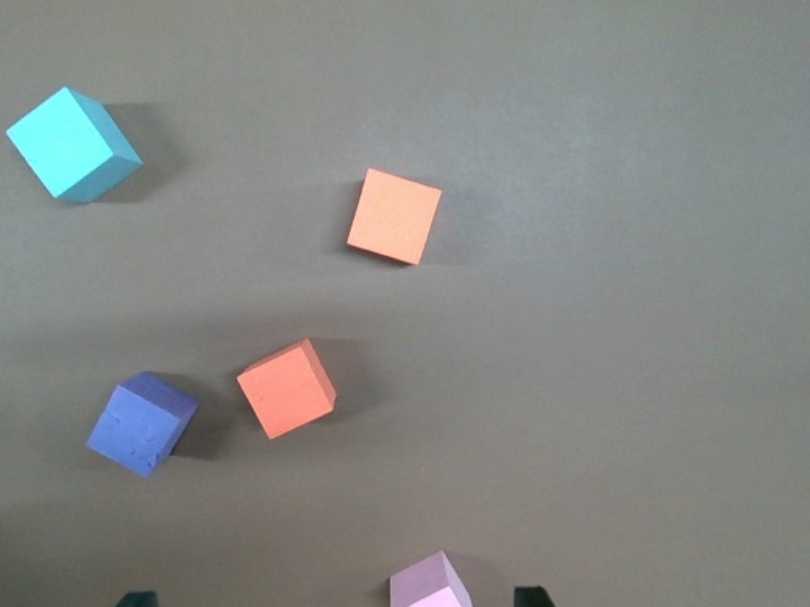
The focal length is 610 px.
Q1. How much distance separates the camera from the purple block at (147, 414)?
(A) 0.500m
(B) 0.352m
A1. A

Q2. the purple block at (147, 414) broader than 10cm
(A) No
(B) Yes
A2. A

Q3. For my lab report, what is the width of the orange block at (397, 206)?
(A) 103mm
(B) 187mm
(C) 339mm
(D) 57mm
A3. D

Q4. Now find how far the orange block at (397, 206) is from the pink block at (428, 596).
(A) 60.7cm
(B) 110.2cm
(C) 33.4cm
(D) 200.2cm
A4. C

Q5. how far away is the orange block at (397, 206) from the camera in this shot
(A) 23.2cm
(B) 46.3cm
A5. B

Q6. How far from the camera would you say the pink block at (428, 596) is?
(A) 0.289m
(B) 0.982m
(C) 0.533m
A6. C

